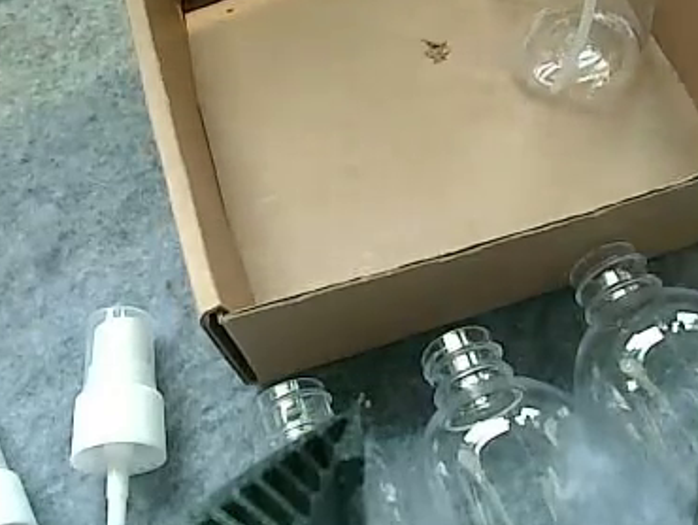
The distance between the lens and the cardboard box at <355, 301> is 19.9 cm.
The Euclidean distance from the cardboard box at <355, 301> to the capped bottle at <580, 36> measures 12.4 cm.
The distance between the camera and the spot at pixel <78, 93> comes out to 29.1 cm.
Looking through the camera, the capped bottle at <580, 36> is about 26.4 cm away.
